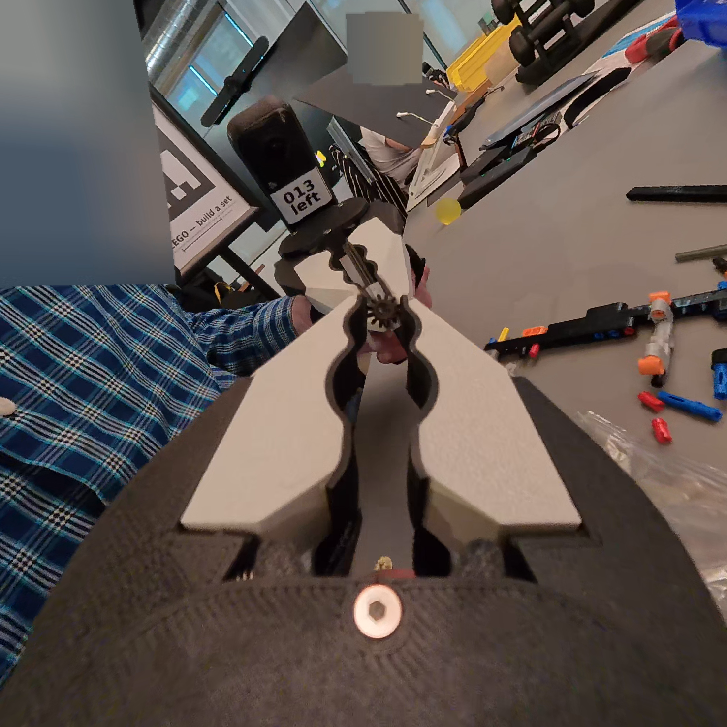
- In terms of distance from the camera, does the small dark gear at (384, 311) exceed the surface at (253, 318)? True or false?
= false
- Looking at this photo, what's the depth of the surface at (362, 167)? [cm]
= 171.9
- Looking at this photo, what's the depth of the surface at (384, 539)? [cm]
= 25.0
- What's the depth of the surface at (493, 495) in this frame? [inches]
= 2.7
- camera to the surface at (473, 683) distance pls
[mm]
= 46
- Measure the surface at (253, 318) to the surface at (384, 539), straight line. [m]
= 0.232
